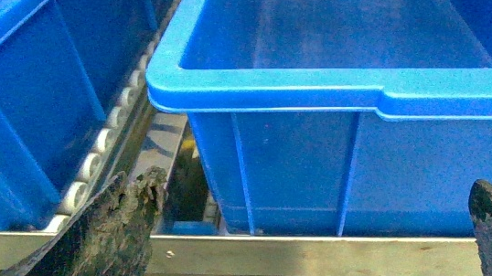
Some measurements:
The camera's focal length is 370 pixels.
* **the empty blue box at (266, 95) left or right of hand:** left
* **forward end effector travel left to the empty blue box at (266, 95) (cm):** 7.4
